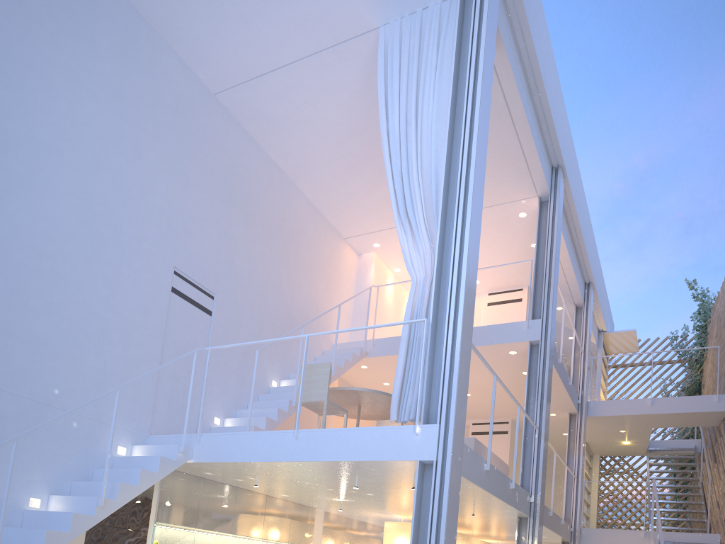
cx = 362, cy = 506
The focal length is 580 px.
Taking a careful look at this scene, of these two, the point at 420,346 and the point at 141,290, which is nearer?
the point at 420,346

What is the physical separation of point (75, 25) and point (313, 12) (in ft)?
4.08

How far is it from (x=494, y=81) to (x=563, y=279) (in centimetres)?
246

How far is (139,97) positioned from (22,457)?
7.20 ft

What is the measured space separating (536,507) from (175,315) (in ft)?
9.01

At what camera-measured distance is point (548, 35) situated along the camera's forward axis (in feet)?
12.6

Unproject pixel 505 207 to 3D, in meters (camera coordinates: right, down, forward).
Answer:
(1.15, -2.40, 4.69)

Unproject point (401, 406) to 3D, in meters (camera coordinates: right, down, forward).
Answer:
(0.19, -0.49, 2.83)

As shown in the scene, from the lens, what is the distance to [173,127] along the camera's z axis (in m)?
3.54

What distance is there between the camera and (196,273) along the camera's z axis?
375cm

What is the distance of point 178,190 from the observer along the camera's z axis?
359 centimetres

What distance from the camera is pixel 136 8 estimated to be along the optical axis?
329cm

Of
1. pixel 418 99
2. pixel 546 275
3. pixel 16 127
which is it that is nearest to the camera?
pixel 16 127

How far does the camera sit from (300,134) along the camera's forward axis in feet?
13.5

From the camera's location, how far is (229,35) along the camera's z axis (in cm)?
340

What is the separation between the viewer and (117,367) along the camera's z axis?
10.6ft

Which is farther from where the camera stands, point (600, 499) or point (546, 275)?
point (600, 499)

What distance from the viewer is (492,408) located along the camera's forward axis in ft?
10.6

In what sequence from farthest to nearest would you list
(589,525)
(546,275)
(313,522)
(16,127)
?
(589,525) → (313,522) → (546,275) → (16,127)

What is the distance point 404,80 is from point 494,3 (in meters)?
0.53

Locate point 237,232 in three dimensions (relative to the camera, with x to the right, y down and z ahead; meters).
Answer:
(-0.87, -1.92, 4.08)

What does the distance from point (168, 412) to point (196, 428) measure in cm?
25

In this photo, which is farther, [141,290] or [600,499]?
[600,499]
